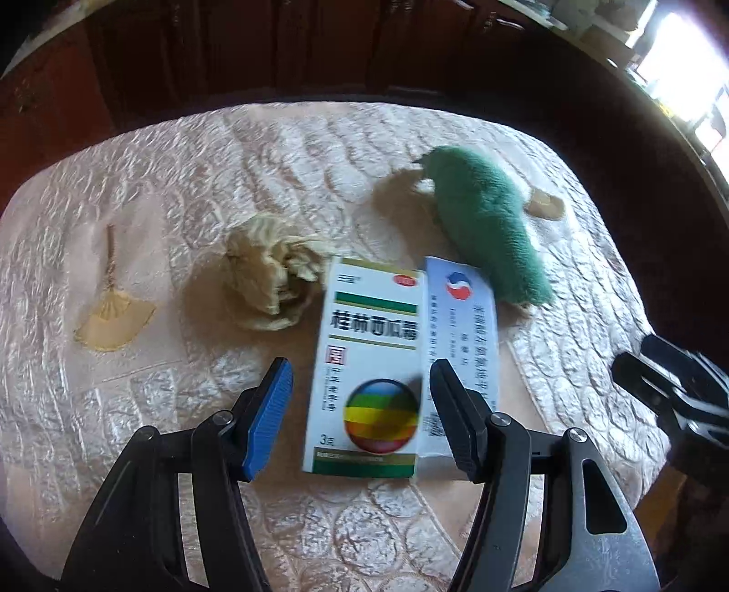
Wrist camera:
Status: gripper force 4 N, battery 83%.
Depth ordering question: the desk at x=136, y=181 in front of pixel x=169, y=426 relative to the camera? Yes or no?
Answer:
no
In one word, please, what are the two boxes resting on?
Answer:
Table
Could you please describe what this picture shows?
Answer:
A black two-fingered gripper is held over a table with a pale, textured cover, on which there are two small boxes, a crumpled beige item and a green fuzzy object.
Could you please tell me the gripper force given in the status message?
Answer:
The gripper force is 4 N.
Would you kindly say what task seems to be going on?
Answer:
The gripper seems to be reaching to pick up a small box from the table.
